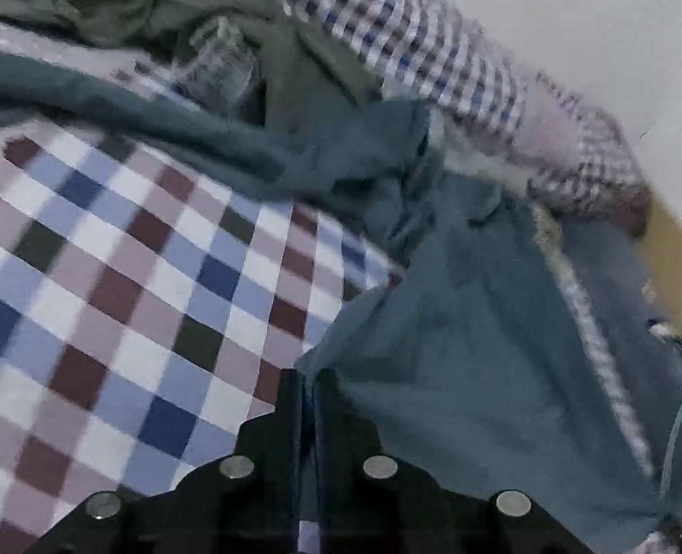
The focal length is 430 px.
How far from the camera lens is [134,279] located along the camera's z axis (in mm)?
203

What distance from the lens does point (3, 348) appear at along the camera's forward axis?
0.146 meters

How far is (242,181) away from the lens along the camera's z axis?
0.977 ft

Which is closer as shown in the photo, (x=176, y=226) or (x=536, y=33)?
(x=176, y=226)

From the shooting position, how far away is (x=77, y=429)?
158mm

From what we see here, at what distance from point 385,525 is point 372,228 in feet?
1.086

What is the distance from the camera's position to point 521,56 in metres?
1.249

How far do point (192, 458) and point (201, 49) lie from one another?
327 mm

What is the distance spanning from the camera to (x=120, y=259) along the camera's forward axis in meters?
0.203

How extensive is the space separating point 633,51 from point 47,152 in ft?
5.862

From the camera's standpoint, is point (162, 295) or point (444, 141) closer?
point (162, 295)

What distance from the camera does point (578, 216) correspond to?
114.7cm

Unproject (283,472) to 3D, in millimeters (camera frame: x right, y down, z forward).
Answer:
(-11, 39, 78)

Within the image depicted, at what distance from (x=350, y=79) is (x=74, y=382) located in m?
0.360

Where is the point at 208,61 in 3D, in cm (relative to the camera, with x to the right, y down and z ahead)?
(-11.3, -18.9, 32.8)

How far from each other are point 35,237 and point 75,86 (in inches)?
4.30

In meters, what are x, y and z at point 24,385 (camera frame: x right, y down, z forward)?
(-0.139, 0.049, 0.148)

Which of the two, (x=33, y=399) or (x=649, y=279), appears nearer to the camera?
(x=33, y=399)

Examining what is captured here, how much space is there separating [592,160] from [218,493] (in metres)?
1.250

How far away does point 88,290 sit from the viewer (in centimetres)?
18.4

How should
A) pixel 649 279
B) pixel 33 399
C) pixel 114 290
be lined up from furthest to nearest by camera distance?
pixel 649 279, pixel 114 290, pixel 33 399

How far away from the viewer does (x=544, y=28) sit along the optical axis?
1.169 meters

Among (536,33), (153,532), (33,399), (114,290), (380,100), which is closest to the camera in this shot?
(153,532)
